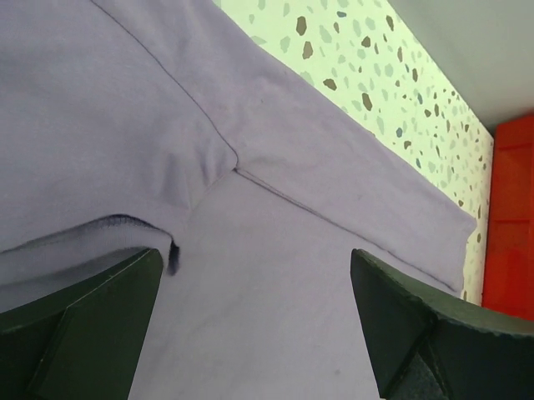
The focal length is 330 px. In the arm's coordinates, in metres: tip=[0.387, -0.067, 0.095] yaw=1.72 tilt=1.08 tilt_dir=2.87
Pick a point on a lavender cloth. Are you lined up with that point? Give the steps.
Lavender cloth: pixel (136, 100)
Where the gripper would land if it went straight down: (178, 248)
Offset right in the picture: about -0.032 m
Offset up in the picture: about 0.094 m
Picture right, in the arm's axes = (cos(yaw), sin(yaw)) = (cos(1.72), sin(1.72)) = (-0.149, 0.989)
Picture up, in the arm's axes = (-sin(yaw), cos(yaw)) = (-0.989, -0.149)
Move = offset right * picture right + offset up * picture up = -0.032 * (-0.149, 0.989) + 0.094 * (-0.989, -0.149) = (-0.088, -0.046) m
Goal = tip + move = (0.387, -0.067) + (-0.088, -0.046) = (0.299, -0.113) m
Distance to move = sqrt((-0.088)^2 + (-0.046)^2) = 0.099 m
Lined up (within 0.02 m)? 0.099 >= 0.02, so no
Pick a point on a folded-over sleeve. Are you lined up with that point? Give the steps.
Folded-over sleeve: pixel (297, 145)
Where the gripper would land if it went straight down: (178, 248)
Offset right in the picture: about 0.106 m
Offset up in the picture: about 0.088 m
Picture right, in the arm's axes = (cos(yaw), sin(yaw)) = (cos(1.72), sin(1.72)) = (-0.149, 0.989)
Picture up, in the arm's axes = (-sin(yaw), cos(yaw)) = (-0.989, -0.149)
Move = offset right * picture right + offset up * picture up = 0.106 * (-0.149, 0.989) + 0.088 * (-0.989, -0.149) = (-0.103, 0.092) m
Goal = tip + move = (0.387, -0.067) + (-0.103, 0.092) = (0.284, 0.025) m
Distance to move = sqrt((-0.103)^2 + 0.092^2) = 0.138 m
Lined up (within 0.02 m)? 0.138 >= 0.02, so no
